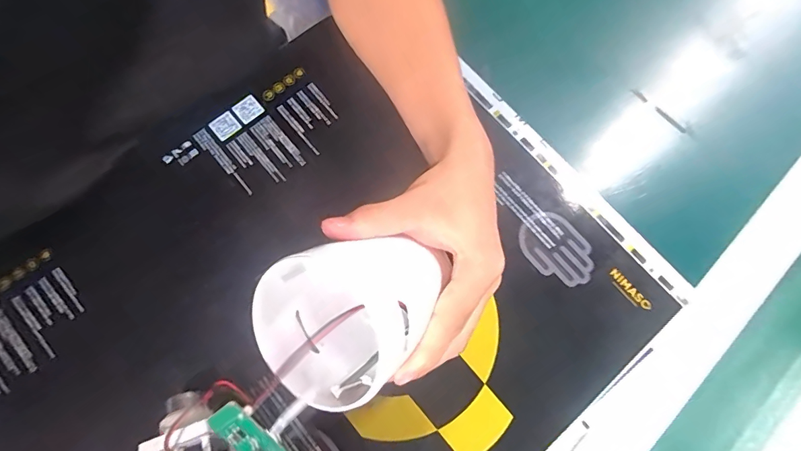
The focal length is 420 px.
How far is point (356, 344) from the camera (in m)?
0.204
